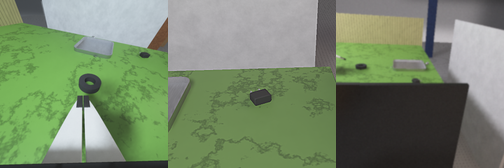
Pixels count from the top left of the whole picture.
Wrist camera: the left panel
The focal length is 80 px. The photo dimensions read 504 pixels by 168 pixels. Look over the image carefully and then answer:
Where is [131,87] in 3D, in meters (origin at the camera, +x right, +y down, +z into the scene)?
(0.153, 0.012, 0.249)

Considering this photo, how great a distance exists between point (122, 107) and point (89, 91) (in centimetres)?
9.3

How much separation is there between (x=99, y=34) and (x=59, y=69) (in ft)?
2.546

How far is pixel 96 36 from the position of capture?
0.858 metres

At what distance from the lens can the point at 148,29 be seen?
0.691 metres

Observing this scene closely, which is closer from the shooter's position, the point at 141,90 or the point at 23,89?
the point at 23,89

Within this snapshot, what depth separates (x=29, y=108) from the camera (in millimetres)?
176

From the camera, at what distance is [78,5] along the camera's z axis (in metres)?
0.728

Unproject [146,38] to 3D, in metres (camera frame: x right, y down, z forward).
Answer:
(0.594, -0.429, 0.735)

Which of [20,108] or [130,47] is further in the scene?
[130,47]

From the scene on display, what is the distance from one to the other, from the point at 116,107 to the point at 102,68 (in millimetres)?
161

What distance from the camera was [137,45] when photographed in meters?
0.791

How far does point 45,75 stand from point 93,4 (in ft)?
2.748

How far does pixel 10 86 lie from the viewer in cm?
21.2

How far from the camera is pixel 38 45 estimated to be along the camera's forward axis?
0.392m

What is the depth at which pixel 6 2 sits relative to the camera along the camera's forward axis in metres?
0.539
